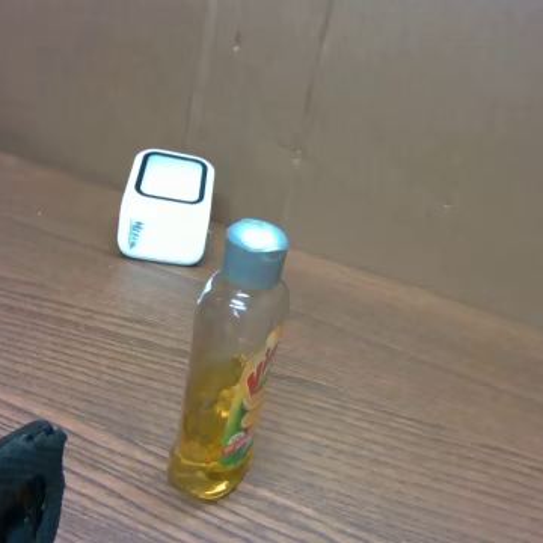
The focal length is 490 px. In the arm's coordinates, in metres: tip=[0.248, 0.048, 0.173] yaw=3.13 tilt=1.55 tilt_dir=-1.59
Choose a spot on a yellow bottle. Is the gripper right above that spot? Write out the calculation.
Yellow bottle: at (243, 300)
Spot straight below the gripper: below the image
Gap right in the image ≈ -0.027 m
Gap up in the image ≈ 0.139 m
Image right, in the arm's axes = (cos(yaw), sin(yaw)) = (cos(3.13), sin(3.13)) = (-1.000, 0.012)
Image up, in the arm's axes = (-sin(yaw), cos(yaw)) = (-0.012, -1.000)
Move = gap right * image right + gap up * image up = -0.027 * (-1.000, 0.012) + 0.139 * (-0.012, -1.000) = (0.025, -0.139) m
New position = tip + move = (0.248, 0.048) + (0.025, -0.139) = (0.273, -0.091) m
Distance to move = sqrt(0.025^2 + (-0.139)^2) = 0.141 m
Lined up (within 0.02 m)? 0.141 >= 0.02, so no
